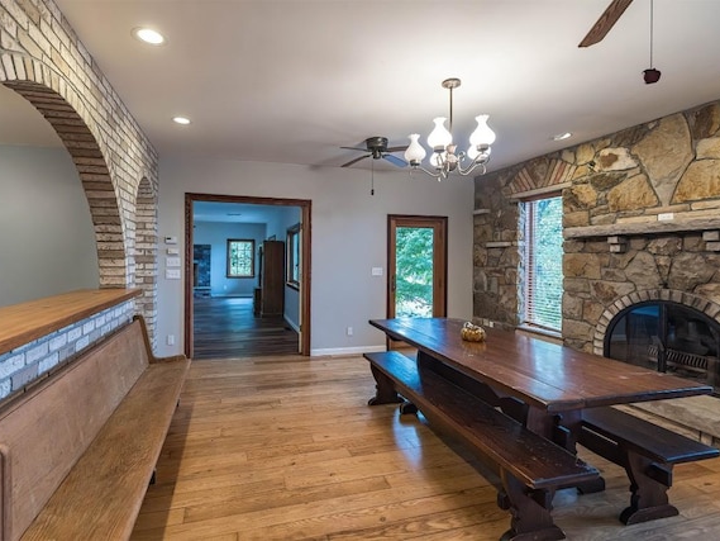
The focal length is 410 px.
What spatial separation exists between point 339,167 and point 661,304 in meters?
3.73

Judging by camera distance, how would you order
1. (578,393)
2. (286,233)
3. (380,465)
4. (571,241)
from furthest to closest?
(286,233)
(571,241)
(380,465)
(578,393)

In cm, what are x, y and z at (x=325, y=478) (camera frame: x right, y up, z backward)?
(-20, -123, -242)

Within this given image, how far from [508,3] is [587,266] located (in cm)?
296

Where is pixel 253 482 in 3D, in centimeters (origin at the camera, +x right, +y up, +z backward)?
(-62, -123, -237)

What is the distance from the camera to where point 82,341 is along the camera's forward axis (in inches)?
91.8

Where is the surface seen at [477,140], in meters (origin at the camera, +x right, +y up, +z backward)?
(0.77, 0.85, -2.67)

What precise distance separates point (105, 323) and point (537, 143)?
423 cm

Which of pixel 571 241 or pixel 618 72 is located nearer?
pixel 618 72

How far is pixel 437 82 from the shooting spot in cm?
277

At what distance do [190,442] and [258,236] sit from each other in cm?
1128

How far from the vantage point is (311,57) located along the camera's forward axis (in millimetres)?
2429

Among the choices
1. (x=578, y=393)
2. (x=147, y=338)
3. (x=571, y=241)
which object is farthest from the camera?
(x=571, y=241)

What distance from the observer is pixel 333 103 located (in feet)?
10.3

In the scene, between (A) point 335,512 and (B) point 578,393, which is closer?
(B) point 578,393

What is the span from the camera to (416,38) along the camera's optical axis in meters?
2.21

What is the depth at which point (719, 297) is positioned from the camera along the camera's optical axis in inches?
119

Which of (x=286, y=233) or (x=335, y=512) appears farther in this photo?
(x=286, y=233)

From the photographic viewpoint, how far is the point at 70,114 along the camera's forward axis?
7.38 feet

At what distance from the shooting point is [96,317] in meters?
2.57

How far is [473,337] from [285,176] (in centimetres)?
333

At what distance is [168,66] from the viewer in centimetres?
254

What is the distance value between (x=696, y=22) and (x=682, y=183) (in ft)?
5.19
